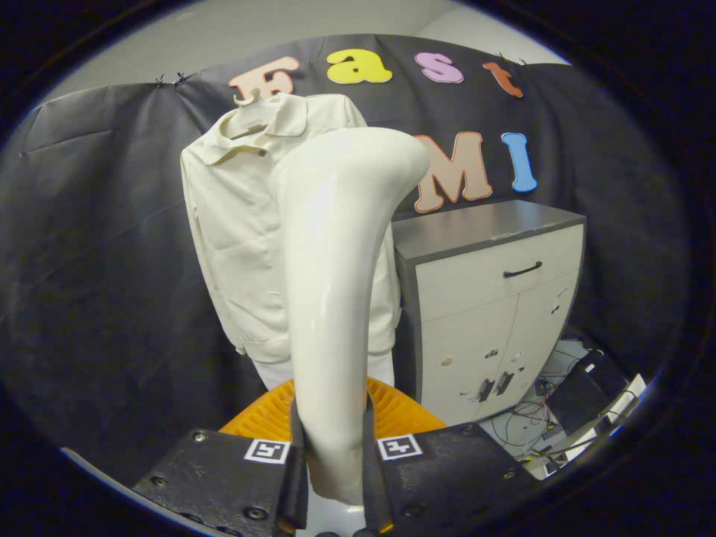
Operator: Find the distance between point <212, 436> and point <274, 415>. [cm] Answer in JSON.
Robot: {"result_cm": 3.5}
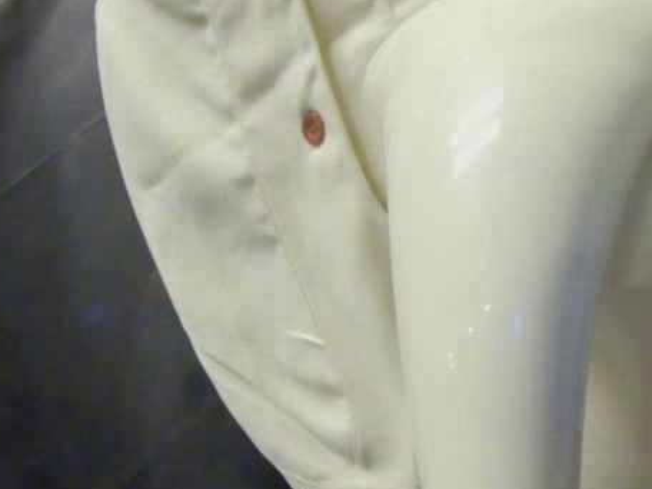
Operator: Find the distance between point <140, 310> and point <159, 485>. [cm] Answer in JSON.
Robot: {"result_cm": 20.0}
